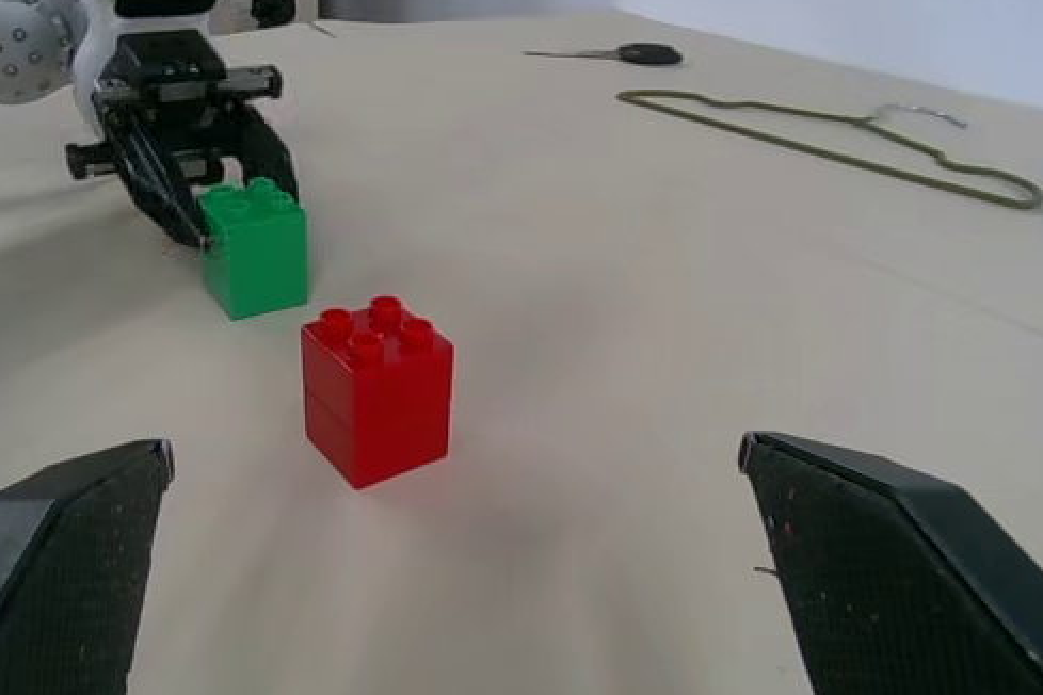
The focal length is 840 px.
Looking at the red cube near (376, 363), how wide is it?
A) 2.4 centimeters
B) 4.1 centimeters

B)

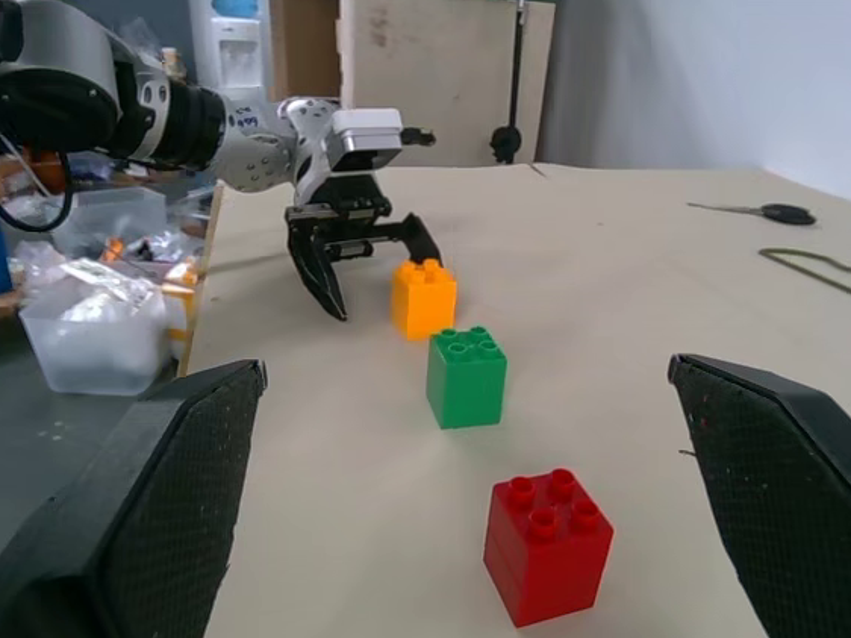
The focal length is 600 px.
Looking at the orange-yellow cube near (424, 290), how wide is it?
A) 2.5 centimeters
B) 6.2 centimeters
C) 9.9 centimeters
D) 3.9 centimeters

D)

